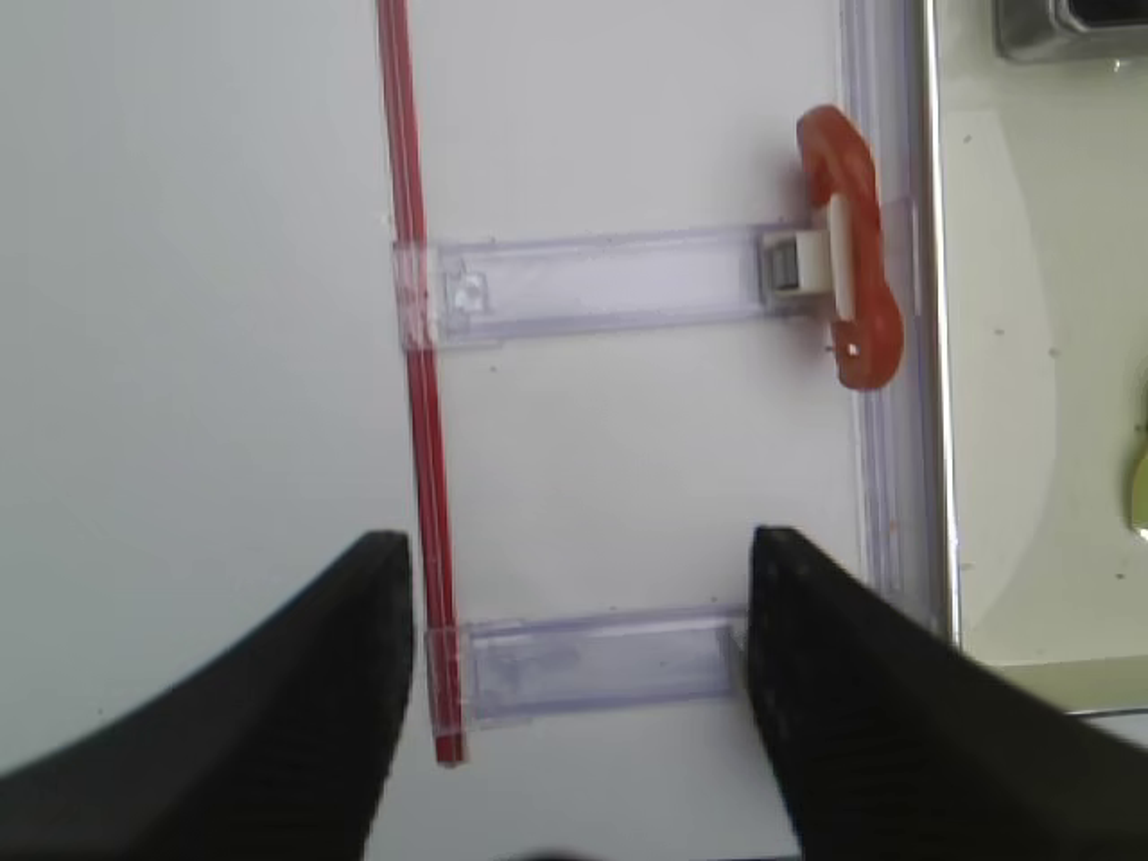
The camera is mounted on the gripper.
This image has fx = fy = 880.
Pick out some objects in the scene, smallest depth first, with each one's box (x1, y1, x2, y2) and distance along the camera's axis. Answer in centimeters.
red handle: [796, 106, 904, 389]; 27.3 cm
red strip: [377, 0, 466, 766]; 31.4 cm
clear plastic strip: [841, 0, 951, 633]; 31.8 cm
clear plastic strip: [395, 224, 813, 350]; 32.0 cm
beige tray: [936, 0, 1148, 710]; 32.3 cm
clear plastic strip: [427, 606, 744, 734]; 33.2 cm

